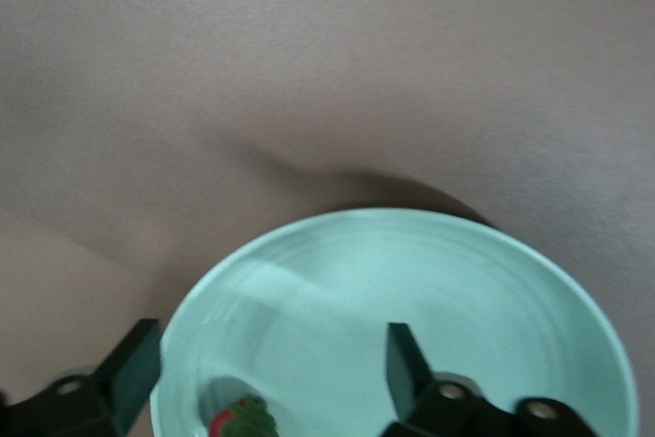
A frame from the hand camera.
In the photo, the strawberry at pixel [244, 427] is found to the left of the gripper.
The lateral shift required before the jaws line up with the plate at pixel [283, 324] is 2 millimeters to the right.
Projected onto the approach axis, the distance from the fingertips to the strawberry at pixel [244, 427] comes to 24 millimeters.
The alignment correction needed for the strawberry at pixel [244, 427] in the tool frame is 15 millimeters to the left and 47 millimeters down.
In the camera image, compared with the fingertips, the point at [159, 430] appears lower.
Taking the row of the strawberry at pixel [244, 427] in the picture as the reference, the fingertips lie above it.
